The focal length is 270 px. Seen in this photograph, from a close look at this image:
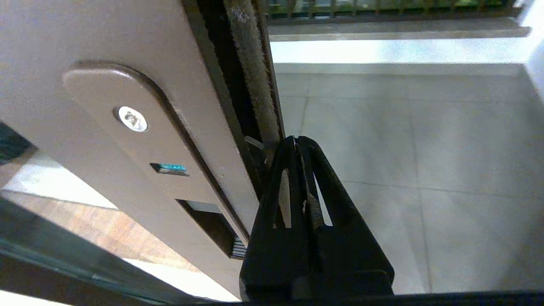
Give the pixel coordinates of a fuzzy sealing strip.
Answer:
(250, 63)

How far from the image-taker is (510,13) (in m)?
1.624

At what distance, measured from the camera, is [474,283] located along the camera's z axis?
3.520 feet

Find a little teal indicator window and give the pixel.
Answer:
(170,167)

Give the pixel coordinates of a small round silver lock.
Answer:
(132, 118)

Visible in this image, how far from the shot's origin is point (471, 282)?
1070 mm

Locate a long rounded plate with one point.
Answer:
[140,140]
